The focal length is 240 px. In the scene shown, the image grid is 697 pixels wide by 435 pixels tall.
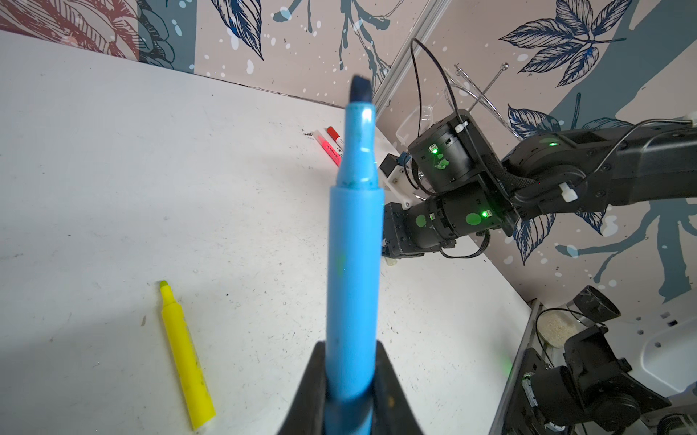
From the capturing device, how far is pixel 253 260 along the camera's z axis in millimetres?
296

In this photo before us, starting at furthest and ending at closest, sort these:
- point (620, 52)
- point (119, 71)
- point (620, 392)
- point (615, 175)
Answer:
point (620, 52) > point (119, 71) > point (620, 392) > point (615, 175)

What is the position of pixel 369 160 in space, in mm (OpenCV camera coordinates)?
(5, -12, 60)

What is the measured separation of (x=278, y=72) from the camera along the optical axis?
0.613 metres

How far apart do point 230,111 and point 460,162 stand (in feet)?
1.350

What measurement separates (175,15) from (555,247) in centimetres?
91.4

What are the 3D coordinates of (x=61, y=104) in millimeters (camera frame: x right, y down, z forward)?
(-343, -121, 294)

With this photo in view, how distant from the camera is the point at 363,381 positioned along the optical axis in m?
0.068

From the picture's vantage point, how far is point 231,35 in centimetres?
50.4

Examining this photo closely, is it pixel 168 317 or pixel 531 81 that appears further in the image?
pixel 531 81

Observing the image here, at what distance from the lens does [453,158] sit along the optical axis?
0.830 ft

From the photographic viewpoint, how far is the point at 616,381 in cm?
29.1

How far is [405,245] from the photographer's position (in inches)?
12.39

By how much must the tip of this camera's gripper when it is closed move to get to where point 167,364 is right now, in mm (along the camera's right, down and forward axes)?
(-146, 65, 106)

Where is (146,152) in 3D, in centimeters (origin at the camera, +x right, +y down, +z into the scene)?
(-25.5, -7.2, 31.2)

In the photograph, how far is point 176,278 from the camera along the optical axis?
0.242 m

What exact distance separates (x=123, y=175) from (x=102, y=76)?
0.621 ft

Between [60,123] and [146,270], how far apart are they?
205 millimetres

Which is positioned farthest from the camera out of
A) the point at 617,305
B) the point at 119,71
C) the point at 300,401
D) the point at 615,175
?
the point at 617,305

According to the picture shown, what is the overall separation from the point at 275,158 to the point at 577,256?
27.29 inches

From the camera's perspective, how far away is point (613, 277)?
0.526 m

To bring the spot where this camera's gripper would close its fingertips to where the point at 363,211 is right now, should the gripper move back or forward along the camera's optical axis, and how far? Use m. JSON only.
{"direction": "back", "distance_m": 0.035}

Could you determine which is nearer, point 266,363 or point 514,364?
point 266,363

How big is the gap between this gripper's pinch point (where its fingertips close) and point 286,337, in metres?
0.192

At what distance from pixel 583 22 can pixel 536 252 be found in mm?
474

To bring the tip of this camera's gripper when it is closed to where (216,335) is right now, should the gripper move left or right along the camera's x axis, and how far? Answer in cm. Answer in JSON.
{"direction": "left", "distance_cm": 12.2}

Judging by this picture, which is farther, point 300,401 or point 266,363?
point 266,363
